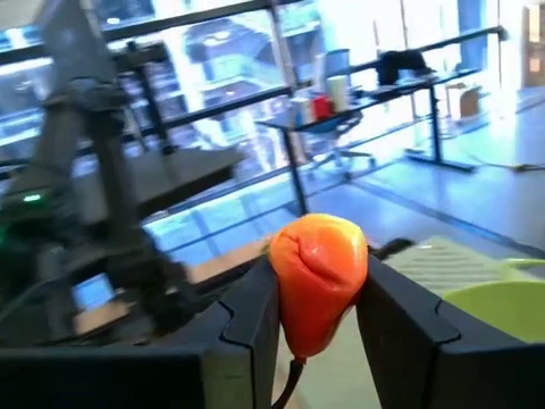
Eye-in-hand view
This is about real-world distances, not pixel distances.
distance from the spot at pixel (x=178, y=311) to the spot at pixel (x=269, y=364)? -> 0.6 meters
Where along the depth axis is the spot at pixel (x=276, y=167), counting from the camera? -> 3.8 meters
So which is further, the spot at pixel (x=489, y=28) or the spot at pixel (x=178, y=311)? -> the spot at pixel (x=489, y=28)
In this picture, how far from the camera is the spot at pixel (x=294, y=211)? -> 3.1 meters
